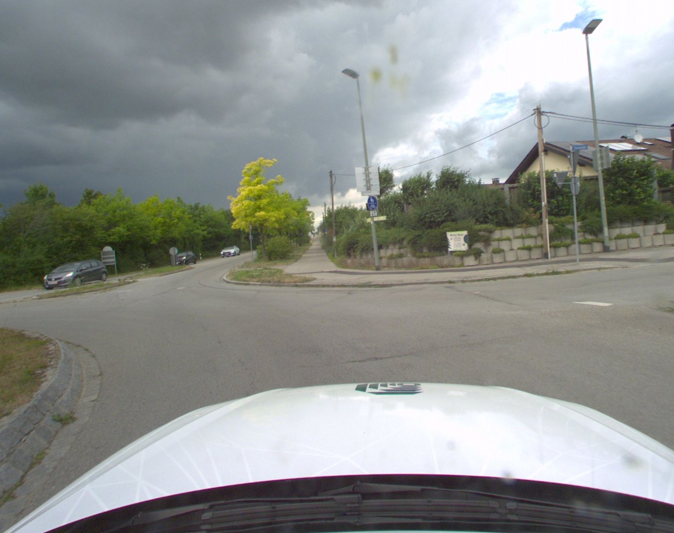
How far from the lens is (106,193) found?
39.9 metres

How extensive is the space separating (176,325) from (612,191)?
15.8m

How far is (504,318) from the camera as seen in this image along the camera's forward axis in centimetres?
624

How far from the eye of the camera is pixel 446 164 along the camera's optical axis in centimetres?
1707

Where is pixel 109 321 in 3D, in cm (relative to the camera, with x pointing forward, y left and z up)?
(989, 506, -120)

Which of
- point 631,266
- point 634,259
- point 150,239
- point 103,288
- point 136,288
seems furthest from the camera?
point 150,239

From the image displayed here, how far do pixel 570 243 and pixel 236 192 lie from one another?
77.7ft

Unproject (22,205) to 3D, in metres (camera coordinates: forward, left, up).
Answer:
(31.26, 22.16, 4.43)

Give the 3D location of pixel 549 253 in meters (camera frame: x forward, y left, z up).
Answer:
(13.80, -7.82, 0.44)

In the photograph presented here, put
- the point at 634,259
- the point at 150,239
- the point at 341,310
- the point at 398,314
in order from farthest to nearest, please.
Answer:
the point at 150,239, the point at 634,259, the point at 341,310, the point at 398,314

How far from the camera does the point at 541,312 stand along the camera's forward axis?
640 centimetres

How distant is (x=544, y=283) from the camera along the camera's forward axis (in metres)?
9.27

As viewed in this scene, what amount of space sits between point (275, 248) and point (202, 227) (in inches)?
1144

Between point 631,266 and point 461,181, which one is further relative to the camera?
point 461,181

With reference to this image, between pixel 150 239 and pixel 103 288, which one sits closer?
pixel 103 288

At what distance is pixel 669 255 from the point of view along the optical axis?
458 inches

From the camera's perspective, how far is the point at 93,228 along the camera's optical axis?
34984 mm

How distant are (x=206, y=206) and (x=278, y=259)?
40.6 meters

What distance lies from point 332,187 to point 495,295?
22372mm

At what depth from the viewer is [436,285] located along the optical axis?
36.1 feet

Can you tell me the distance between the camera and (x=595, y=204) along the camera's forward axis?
15.0 meters

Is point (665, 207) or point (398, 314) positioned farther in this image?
point (665, 207)

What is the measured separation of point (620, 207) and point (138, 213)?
39807 millimetres
